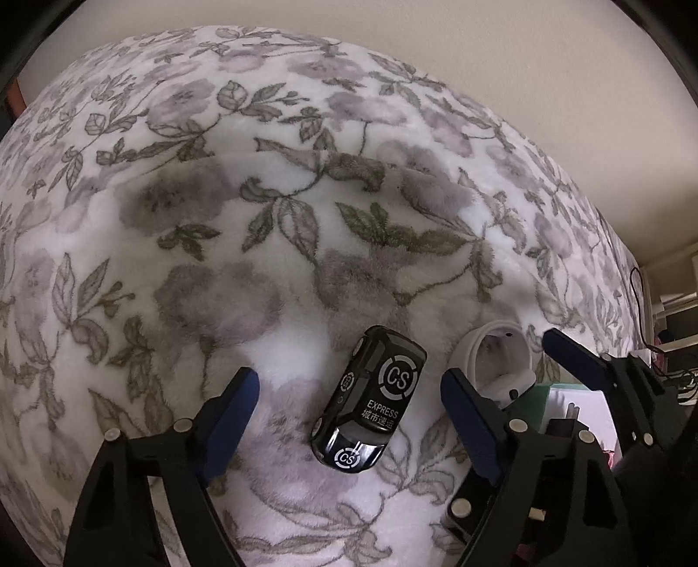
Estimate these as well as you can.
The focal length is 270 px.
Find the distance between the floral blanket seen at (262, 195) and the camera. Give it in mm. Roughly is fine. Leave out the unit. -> 136
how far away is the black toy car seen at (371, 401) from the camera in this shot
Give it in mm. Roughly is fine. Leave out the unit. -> 102
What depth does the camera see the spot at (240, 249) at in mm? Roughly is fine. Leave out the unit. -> 128
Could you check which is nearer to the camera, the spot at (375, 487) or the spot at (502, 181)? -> spot at (375, 487)
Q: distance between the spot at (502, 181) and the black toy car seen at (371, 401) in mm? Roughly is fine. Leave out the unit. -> 216
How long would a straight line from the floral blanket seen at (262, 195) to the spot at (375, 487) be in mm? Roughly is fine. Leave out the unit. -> 170
